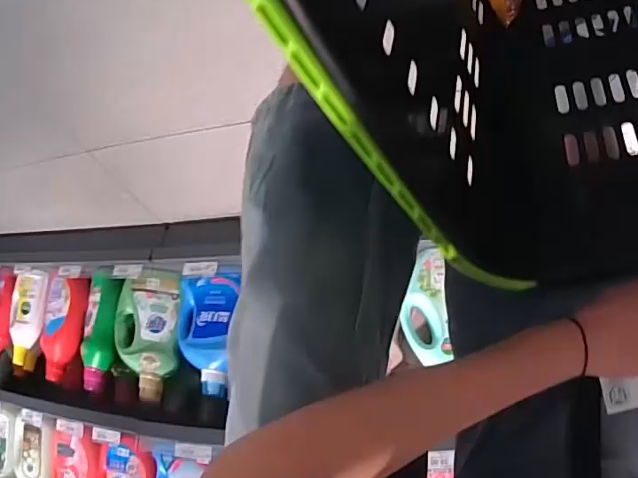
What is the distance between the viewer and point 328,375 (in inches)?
14.80

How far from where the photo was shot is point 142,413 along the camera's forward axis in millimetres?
1421

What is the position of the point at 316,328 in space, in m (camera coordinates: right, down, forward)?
(-0.003, 0.061, 0.372)

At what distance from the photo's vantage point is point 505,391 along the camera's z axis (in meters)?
0.319

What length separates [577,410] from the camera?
1.238ft

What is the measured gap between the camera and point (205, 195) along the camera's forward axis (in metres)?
1.169

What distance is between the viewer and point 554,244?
45.1 cm

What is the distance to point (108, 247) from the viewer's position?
1.520 metres

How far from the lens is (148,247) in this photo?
4.715ft

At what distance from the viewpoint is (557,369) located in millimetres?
312
